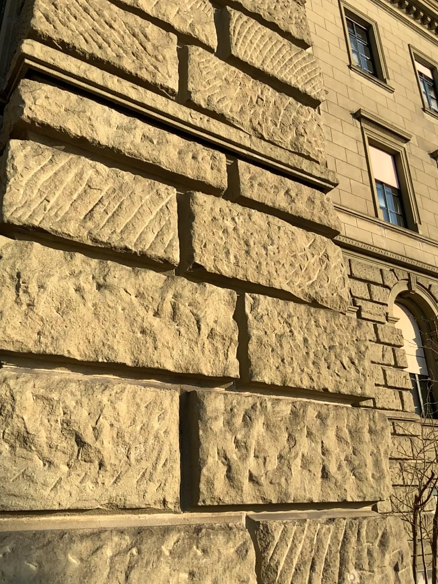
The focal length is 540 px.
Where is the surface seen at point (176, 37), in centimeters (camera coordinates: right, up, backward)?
(-24, 144, -302)

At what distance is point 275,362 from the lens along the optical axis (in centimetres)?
253

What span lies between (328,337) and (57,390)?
4.77 ft

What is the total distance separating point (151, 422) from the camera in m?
2.10

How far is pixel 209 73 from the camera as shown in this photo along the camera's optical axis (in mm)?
3099

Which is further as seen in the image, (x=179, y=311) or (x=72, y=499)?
(x=179, y=311)

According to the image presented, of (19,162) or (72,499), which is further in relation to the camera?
(19,162)

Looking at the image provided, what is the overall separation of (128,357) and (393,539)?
5.02 ft

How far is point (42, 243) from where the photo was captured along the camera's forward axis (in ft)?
7.19

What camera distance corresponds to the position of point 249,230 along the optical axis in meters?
2.80

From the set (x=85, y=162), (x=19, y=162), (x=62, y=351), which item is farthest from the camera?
(x=85, y=162)

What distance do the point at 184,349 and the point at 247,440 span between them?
46 centimetres

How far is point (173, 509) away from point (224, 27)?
2.79 metres

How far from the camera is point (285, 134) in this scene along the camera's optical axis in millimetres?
3333

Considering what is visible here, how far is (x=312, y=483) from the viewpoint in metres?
2.40

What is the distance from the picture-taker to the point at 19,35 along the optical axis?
2656mm

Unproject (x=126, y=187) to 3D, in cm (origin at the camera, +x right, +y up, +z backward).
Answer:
(-43, 48, -247)

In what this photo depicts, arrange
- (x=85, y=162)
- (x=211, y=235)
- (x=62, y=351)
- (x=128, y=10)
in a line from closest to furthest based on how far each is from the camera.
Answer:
(x=62, y=351), (x=85, y=162), (x=211, y=235), (x=128, y=10)

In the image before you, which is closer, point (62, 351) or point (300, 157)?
point (62, 351)

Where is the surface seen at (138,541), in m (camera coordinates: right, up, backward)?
(-0.27, -0.85, -1.87)

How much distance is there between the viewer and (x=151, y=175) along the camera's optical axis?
2599mm

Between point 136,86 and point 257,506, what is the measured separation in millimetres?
2062

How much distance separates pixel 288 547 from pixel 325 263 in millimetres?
1520
